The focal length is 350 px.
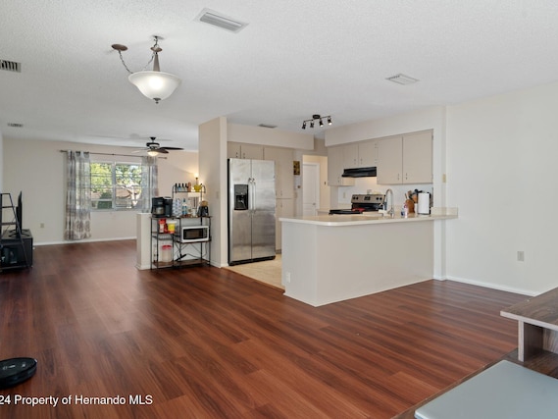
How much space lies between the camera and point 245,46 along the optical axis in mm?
3220

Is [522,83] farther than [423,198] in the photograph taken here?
No

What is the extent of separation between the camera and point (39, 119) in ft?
21.4

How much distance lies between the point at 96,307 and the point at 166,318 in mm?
958

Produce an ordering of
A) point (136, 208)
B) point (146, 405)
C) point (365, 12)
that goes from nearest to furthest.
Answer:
point (146, 405) < point (365, 12) < point (136, 208)

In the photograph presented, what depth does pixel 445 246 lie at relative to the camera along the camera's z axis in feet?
17.3

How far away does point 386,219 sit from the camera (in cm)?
452

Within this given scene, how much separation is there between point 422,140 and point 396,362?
3871mm

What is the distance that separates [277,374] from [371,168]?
4631mm

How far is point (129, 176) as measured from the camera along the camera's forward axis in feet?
33.8

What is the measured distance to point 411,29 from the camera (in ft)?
9.35

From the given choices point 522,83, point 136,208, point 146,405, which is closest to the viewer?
point 146,405

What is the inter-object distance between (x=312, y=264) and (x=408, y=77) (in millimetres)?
2395

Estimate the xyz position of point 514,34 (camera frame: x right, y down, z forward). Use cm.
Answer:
(197, -146, 289)

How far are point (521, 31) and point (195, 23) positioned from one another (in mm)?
2648

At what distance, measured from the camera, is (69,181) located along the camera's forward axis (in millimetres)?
9323

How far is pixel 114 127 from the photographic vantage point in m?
7.21

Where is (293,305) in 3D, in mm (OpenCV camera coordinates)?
(168, 1085, 3972)

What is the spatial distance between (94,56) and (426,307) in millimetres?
4326

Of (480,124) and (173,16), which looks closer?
(173,16)

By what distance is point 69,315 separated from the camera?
3.71 m

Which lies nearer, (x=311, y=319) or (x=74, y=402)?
(x=74, y=402)

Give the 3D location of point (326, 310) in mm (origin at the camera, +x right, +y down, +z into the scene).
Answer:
(512, 1093, 3796)
